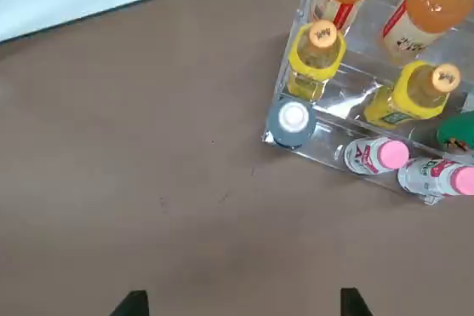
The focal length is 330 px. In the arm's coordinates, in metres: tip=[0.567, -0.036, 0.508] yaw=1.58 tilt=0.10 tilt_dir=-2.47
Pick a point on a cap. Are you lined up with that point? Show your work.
Cap: pixel (394, 151)
Spot straight below the gripper: (277, 193)
Offset right in the picture ≈ 0.166 m
Offset up in the picture ≈ 0.074 m
Picture right, in the arm's axes = (cos(yaw), sin(yaw)) = (cos(1.58), sin(1.58)) = (-0.009, 1.000)
Picture up, in the arm's axes = (-sin(yaw), cos(yaw)) = (-1.000, -0.009)
Move = offset right × picture right + offset up × picture up = 0.166 × (-0.009, 1.000) + 0.074 × (-1.000, -0.009) = (-0.075, 0.165) m
Target = tip + move = (0.567, -0.036) + (-0.075, 0.165) = (0.492, 0.129) m
Length of the move = √((-0.075)² + 0.165²) = 0.181 m
Lined up (within 0.02 m)? 0.181 ≥ 0.02, so no
